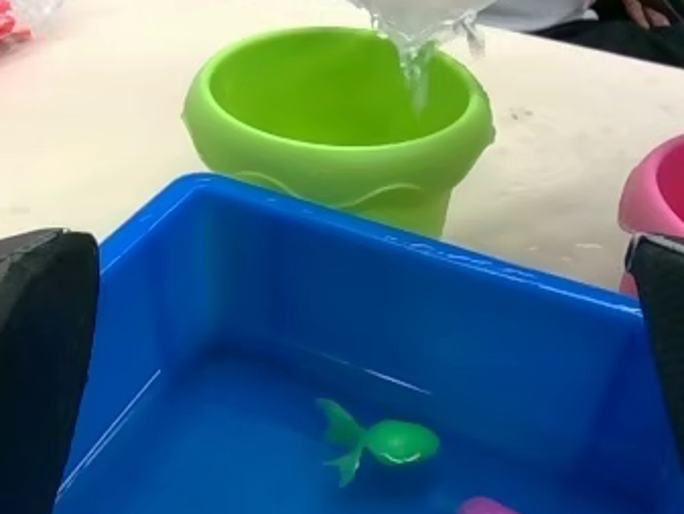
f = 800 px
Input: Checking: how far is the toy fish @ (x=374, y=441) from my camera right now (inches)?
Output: 10.4 inches
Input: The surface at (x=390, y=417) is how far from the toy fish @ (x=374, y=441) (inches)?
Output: 0.8 inches
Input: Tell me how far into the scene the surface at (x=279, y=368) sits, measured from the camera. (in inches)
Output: 11.6 inches
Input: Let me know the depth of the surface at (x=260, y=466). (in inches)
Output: 10.4 inches
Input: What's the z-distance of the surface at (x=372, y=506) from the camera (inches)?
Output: 9.9 inches
